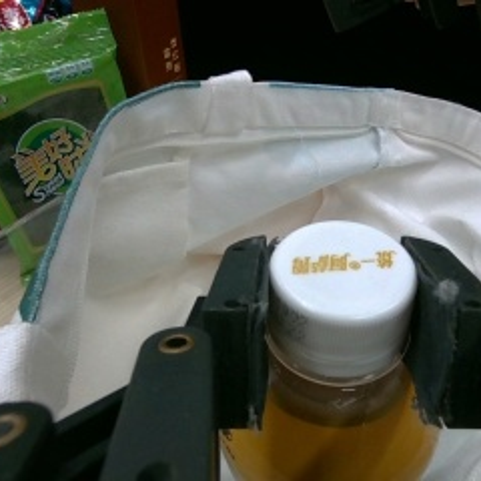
Query: If a finger tracing straight across the picture must touch the bottle at (343, 429) before the green snack pack, does it start from the left or right?
A) right
B) left
Result: A
Query: In 'the white cap at (341, 265) is ___ the camera than the green snack pack', which phrase, closer to or farther from, would make the sentence right?
A) closer to
B) farther from
Result: A
Query: If both were the same real size, which would look smaller in the photo: the bottle at (343, 429) or the green snack pack?
A) the green snack pack
B) the bottle
Result: A
Query: Reading the objects left to right like words in a sentence, does the white cap at (341, 265) come after or before the green snack pack?
A) after
B) before
Result: A
Query: Treating the picture as a map oriented with south at the top, which is further south: the bottle at (343, 429) or the green snack pack?
A) the green snack pack
B) the bottle
Result: A
